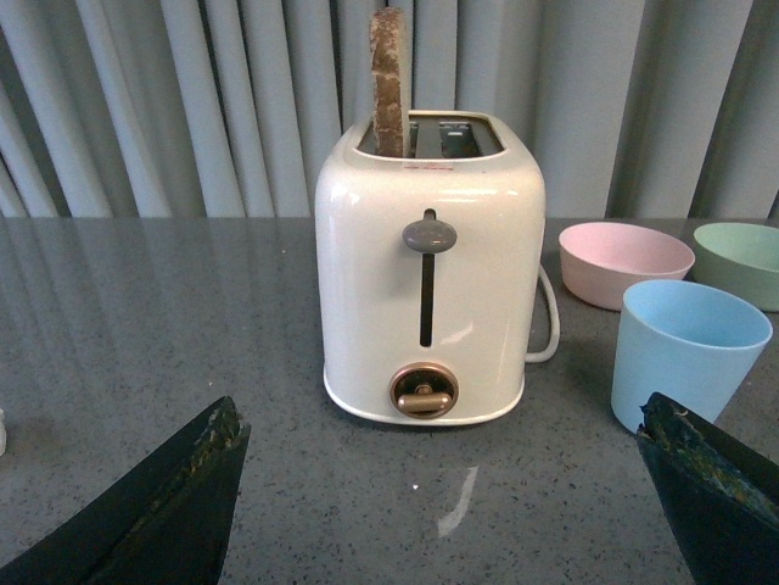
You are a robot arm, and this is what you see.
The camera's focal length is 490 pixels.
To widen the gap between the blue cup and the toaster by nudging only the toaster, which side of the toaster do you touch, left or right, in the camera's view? right
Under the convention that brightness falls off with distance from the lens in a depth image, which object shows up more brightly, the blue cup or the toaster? the toaster
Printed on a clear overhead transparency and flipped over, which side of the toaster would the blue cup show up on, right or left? left
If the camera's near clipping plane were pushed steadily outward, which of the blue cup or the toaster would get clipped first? the toaster
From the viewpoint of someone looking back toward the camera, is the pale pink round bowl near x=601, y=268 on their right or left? left
